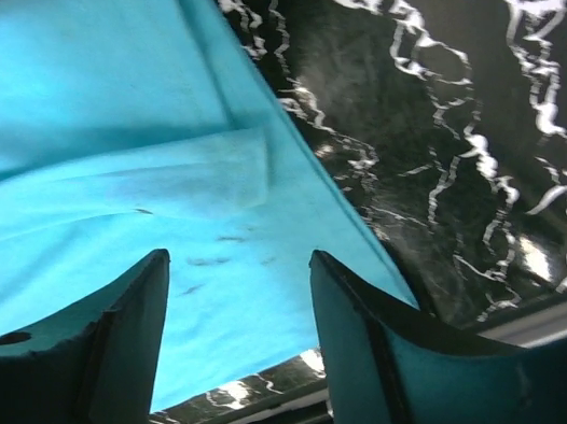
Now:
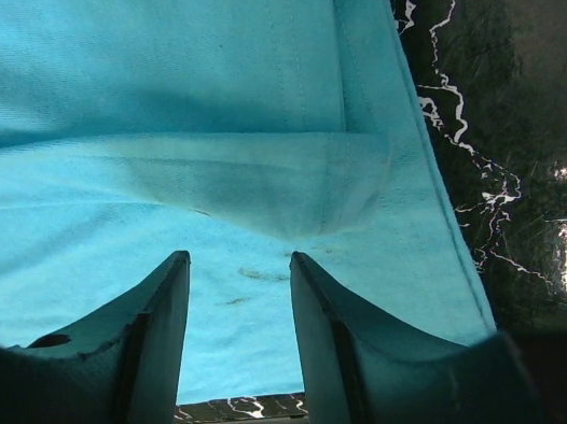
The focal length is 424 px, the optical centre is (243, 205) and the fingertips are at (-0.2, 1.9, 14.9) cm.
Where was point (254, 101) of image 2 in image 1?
[165, 120]
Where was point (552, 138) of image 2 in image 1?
[380, 112]
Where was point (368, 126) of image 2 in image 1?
[249, 124]
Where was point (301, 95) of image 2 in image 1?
[195, 110]
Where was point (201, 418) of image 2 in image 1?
[187, 421]
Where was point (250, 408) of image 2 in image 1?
[228, 399]
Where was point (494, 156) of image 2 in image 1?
[347, 132]
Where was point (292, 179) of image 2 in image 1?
[202, 170]
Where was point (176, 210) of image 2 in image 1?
[127, 217]
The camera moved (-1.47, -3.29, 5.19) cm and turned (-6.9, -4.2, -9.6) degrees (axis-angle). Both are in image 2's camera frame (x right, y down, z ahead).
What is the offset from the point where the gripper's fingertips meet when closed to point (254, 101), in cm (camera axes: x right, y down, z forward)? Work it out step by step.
Match in image 1: (165, 120)
Lens distortion: small
With the camera's turn undone = (165, 120) rotated by (6.9, 4.2, 9.6) degrees = (214, 57)
Disparity in y = 57 − 101 = -44 px
Pixels from centre = 57 − 205 = -148 px
Depth = (focal length × move down − pixels from centre × move ahead) ÷ disparity = (424 × (-3.29) − (-148) × 5.19) ÷ (-44) = (-1394.96 − (-768.12)) ÷ (-44) = -626.84 ÷ (-44) = 14.2 cm
Right of the camera = (x − centre x) × depth ÷ focal length = (254 − 243) × 14.2 ÷ 424 = 0.4 cm
Down from the camera = (y − centre y) × depth ÷ focal length = (101 − 205) × 14.2 ÷ 424 = -3.5 cm
Offset = (right, down, depth) − fingertips = (0.4, -3.5, 14.2) − (-0.2, 1.9, 14.9) = (0.6, -5.4, -0.7) cm
Would the fingertips close on that exact spot? no
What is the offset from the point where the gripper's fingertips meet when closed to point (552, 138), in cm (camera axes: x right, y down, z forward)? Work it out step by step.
Match in image 1: (380, 112)
Lens distortion: small
With the camera's turn undone = (380, 112) rotated by (6.9, 4.2, 9.6) degrees = (439, 82)
Disparity in x = 439 − 552 = -113 px
Pixels from centre = 439 − 243 = 196 px
Depth = (focal length × move right − pixels from centre × move ahead) ÷ disparity = (424 × (-1.47) − 196 × 5.19) ÷ (-113) = (-623.28 − 1017.24) ÷ (-113) = -1640.52 ÷ (-113) = 14.5 cm
Right of the camera ≈ 10.7 cm
Down from the camera ≈ -2.4 cm
Offset = (right, down, depth) − fingertips = (10.7, -2.4, 14.5) − (-0.2, 1.9, 14.9) = (10.9, -4.3, -0.4) cm
Would the fingertips close on that exact spot? no
